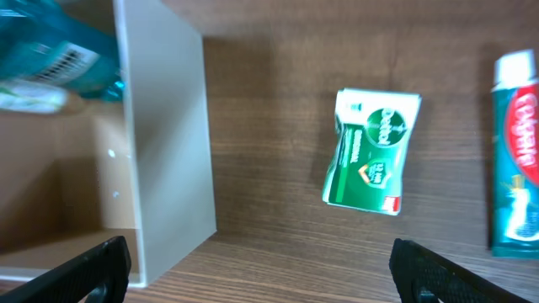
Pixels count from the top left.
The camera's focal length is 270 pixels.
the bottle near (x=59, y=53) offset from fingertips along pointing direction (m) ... 0.107
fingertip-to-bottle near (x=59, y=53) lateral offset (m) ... 0.131 left
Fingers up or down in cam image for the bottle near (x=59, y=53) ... up
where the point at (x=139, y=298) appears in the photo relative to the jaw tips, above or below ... below
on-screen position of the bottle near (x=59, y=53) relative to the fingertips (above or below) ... above
